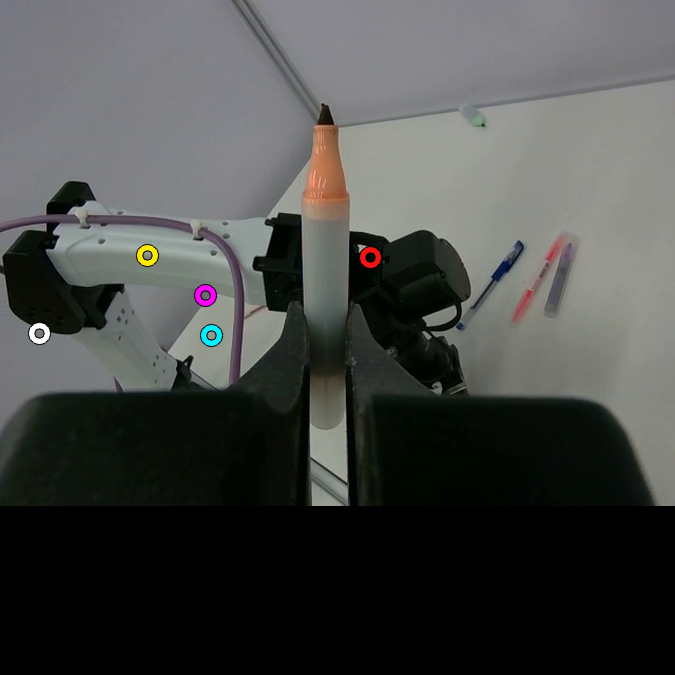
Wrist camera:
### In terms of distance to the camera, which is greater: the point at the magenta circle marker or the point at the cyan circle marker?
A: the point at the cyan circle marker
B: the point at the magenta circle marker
B

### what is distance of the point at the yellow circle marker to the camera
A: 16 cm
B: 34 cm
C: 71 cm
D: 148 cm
B

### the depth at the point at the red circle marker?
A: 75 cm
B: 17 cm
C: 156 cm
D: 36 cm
D

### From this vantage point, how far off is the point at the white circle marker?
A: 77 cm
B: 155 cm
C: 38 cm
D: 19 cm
A

